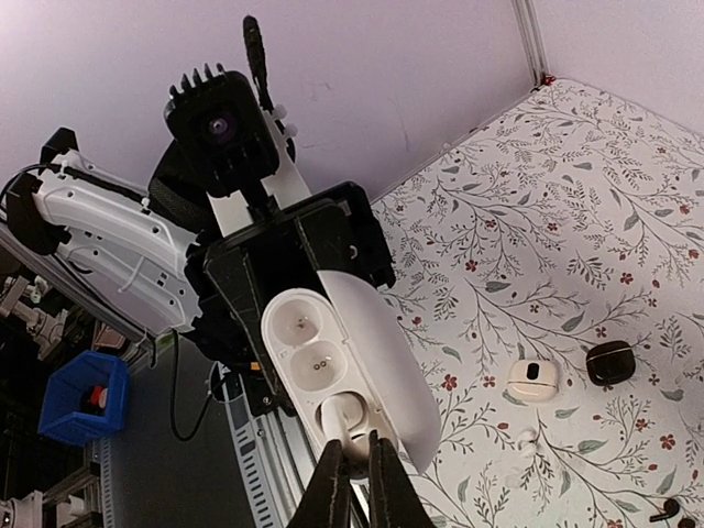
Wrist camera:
The depth at the spot at pixel (593, 156) is 49.2 centimetres.
From the look of it, the spot at pixel (112, 327) is 63.9 centimetres from the camera.
Going straight from the spot at pixel (314, 298) to the spot at pixel (53, 103) covers 58.5 centimetres.
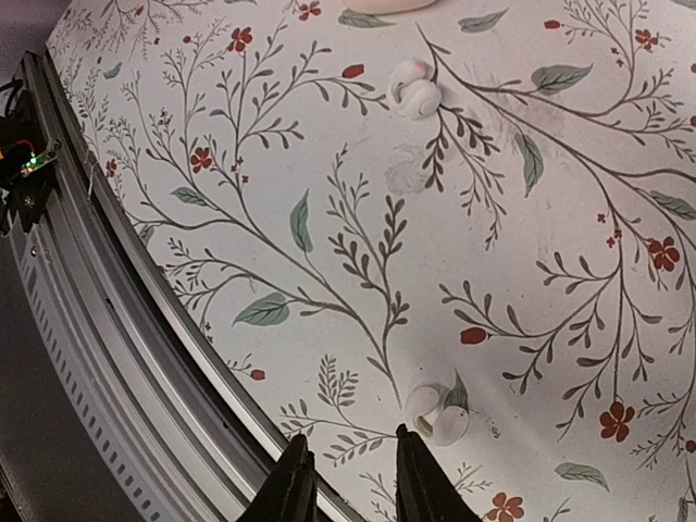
The depth at the spot at pixel (667, 302) is 11.5 centimetres.
From the look of it, the spot at pixel (385, 469) is 15.2 centimetres from the camera.
Going straight from the spot at pixel (349, 95) to the spot at pixel (181, 48) covers 13.8 centimetres.
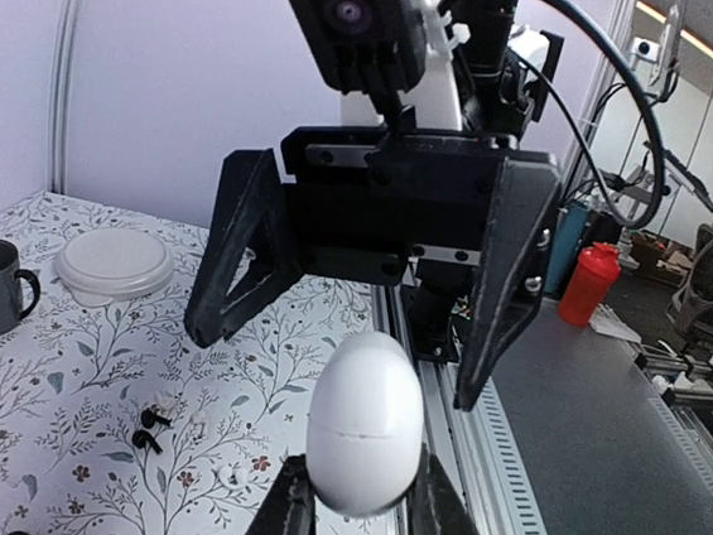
The depth at the spot at pixel (78, 314) is 46.4 centimetres.
From the look of it, the spot at pixel (693, 322) is 208.2 centimetres from the camera.
Going straight from the spot at pixel (379, 86) to the spot at pixel (547, 486) covers 46.8 centimetres.
